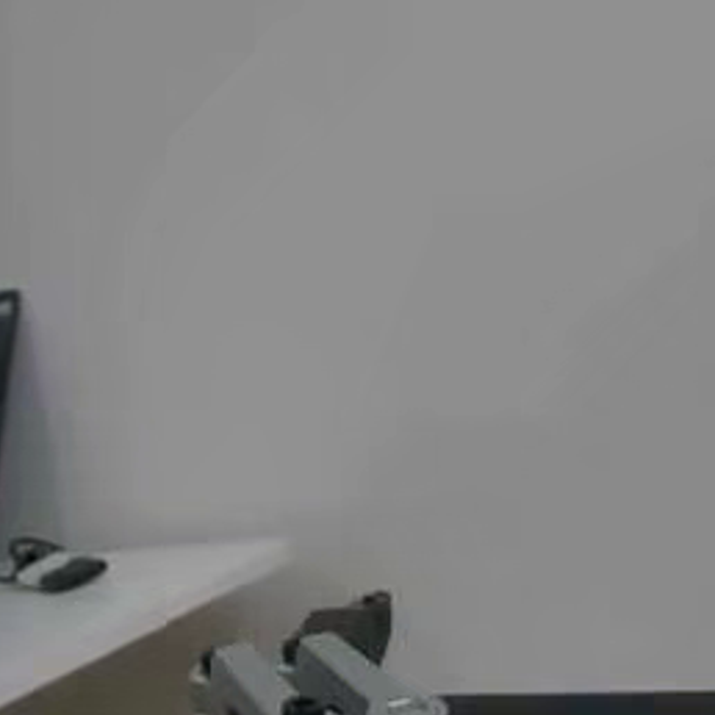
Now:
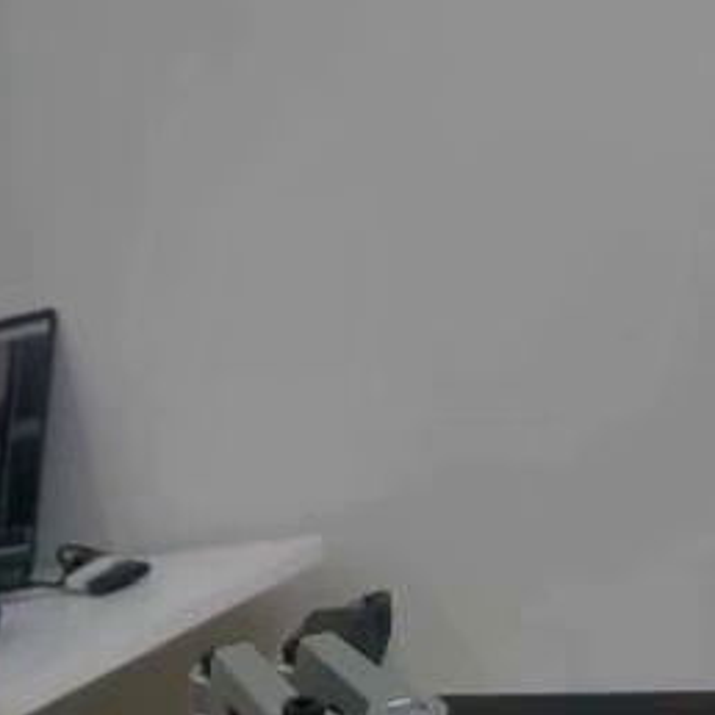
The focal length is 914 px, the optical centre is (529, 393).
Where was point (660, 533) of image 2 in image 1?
[636, 550]
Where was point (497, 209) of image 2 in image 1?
[484, 211]
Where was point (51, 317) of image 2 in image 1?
[14, 298]
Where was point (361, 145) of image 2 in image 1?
[347, 138]
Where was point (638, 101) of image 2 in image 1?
[633, 108]
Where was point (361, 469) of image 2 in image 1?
[332, 472]
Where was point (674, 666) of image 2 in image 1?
[644, 686]
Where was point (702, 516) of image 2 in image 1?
[679, 535]
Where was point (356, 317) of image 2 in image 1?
[333, 315]
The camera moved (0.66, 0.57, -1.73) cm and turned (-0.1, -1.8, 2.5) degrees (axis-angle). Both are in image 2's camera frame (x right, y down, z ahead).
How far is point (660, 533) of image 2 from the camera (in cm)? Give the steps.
In image 1: (636, 550)
Lens distortion: small
Corrected for the turn = (636, 550) rotated by (0.1, 1.8, -2.5) degrees = (672, 544)
Shift in x = 672 - 660 = 12 px
Pixels from centre = 672 - 529 = 143 px
Depth = (focal length × move right - pixels from centre × move ahead) / shift = (914 × 0.66 - 143 × (-1.73)) / 12 = (603.24 - (-247.39)) / 12 = 850.63 / 12 = 70.9 cm
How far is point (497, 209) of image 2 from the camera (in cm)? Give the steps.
In image 1: (484, 211)
Lens distortion: small
Corrected for the turn = (484, 211) rotated by (0.1, 1.8, -2.5) degrees = (505, 211)
Shift in x = 505 - 497 = 8 px, too small to triangulate
Depth ≈ 71.9 cm
